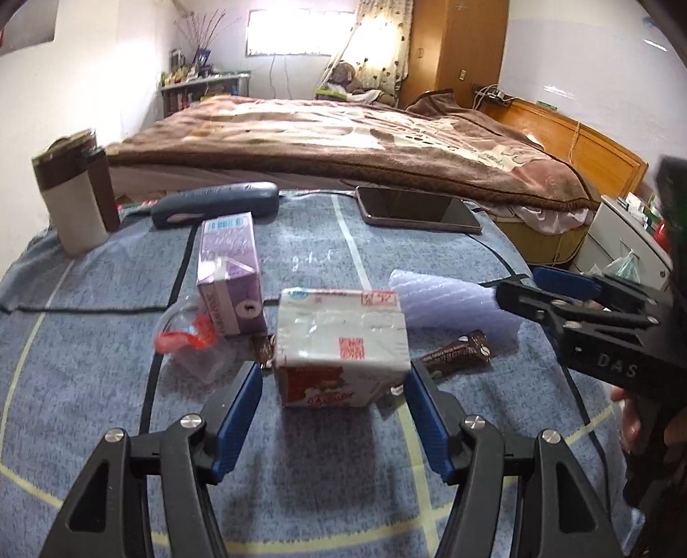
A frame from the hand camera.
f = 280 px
Which is the far one, the point at x=296, y=207 or the red-and-white carton at x=341, y=344? Use a full sentence.
=> Between the point at x=296, y=207 and the red-and-white carton at x=341, y=344, the greater distance from the camera belongs to the point at x=296, y=207.
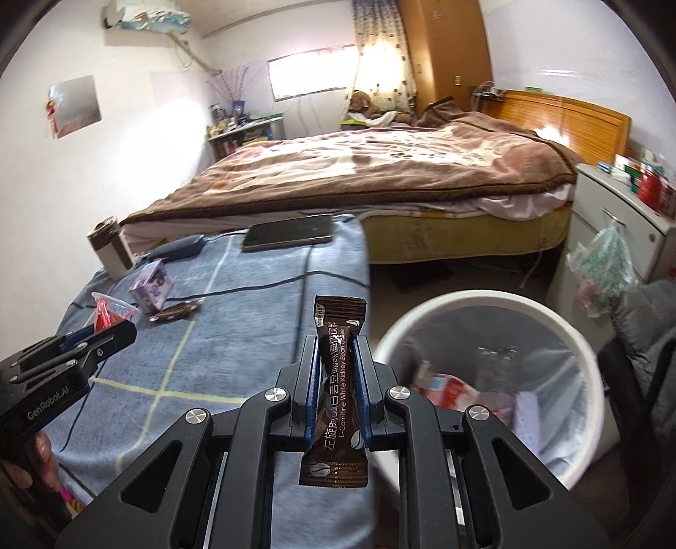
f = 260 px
Which is the far one, the brown coffee sachet at x=335, y=397 or the white trash bin at x=486, y=304? Use a full sentence.
=> Between the brown coffee sachet at x=335, y=397 and the white trash bin at x=486, y=304, the greater distance from the camera belongs to the white trash bin.
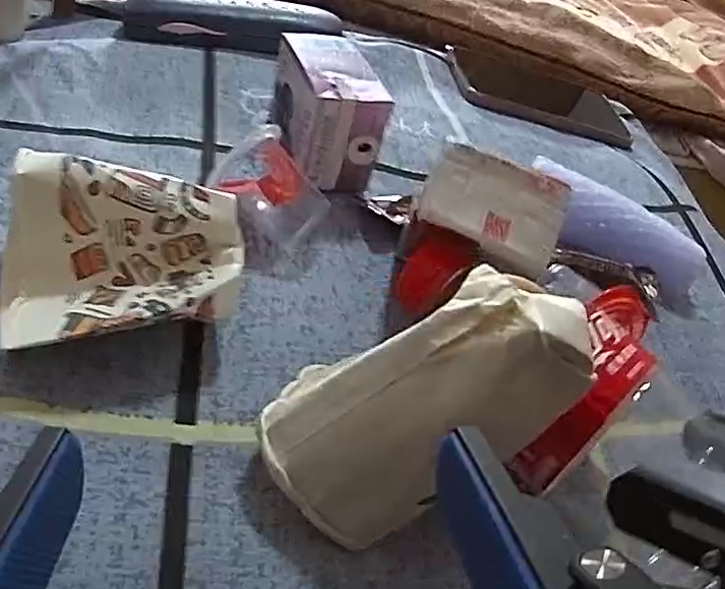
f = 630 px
Which is the far one, the printed paper bag at x=114, y=248 or the beige cup at x=419, y=417? Use a full sentence.
=> Between the printed paper bag at x=114, y=248 and the beige cup at x=419, y=417, the greater distance from the camera belongs to the printed paper bag.
